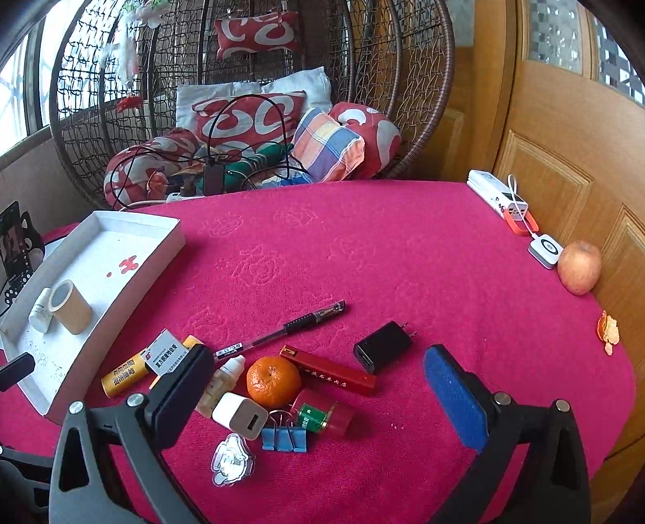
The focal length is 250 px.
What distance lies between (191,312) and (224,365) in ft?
0.286

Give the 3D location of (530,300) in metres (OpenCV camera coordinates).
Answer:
(0.277, 0.048, 0.246)

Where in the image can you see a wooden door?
(574, 159)

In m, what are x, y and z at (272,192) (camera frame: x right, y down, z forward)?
(-0.086, -0.122, 0.425)

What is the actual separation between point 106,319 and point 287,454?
0.703 feet

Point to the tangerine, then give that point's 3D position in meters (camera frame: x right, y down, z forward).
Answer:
(273, 381), at (-0.034, 0.084, 0.161)

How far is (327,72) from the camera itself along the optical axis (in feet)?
2.406

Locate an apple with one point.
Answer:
(579, 267)

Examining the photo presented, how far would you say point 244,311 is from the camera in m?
0.242

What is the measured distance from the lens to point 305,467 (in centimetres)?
13.6

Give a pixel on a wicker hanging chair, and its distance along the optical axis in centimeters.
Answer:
(252, 67), 75.2 centimeters

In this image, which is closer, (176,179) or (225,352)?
(225,352)

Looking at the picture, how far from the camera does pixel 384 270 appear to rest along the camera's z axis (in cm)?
28.7

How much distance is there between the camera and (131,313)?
8.80 inches

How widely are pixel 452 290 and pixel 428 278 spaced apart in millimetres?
33

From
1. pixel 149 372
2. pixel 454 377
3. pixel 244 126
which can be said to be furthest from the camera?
pixel 244 126

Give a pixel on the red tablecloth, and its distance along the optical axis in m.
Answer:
(383,249), 0.314 m

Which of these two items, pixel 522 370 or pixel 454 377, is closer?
pixel 454 377

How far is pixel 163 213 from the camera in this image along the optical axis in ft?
1.252

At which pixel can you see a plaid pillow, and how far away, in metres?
[328,145], 0.481 metres

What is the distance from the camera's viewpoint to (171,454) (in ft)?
0.421

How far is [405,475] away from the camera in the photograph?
0.127m

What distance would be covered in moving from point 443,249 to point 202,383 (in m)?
0.323
